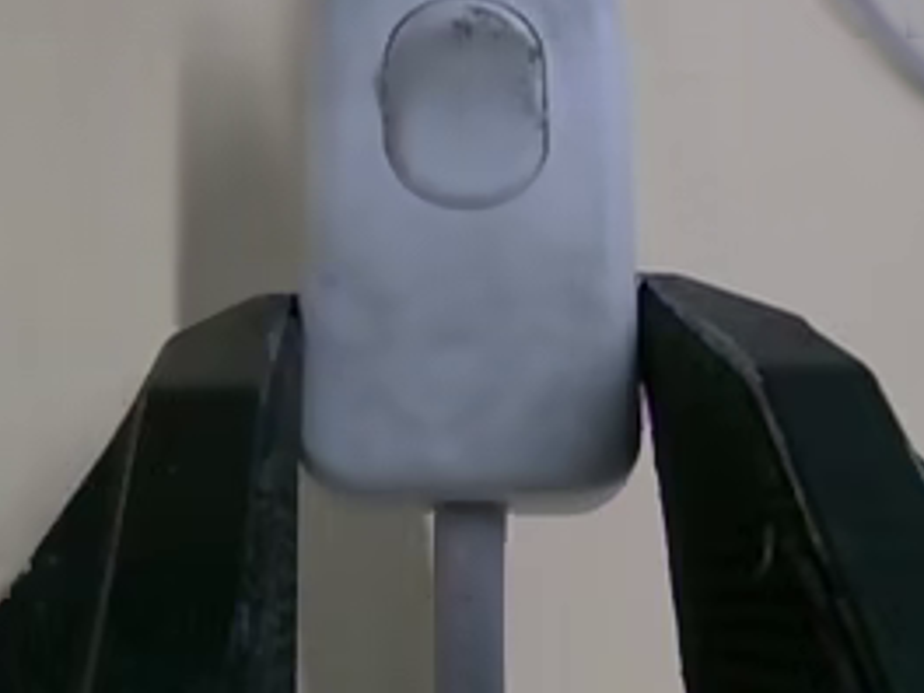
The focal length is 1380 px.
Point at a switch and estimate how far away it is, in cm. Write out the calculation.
Position in the image: (460, 190)
Edges: (379, 103), (547, 103)
Apparent size = 547 - 379 = 168 px
True size ≈ 1.2 cm
Depth = focal length × true size / apparent size = 1380 × 1.2 / 168 = 9.9 cm
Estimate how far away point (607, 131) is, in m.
0.099
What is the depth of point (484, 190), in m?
0.097
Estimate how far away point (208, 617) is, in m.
0.065
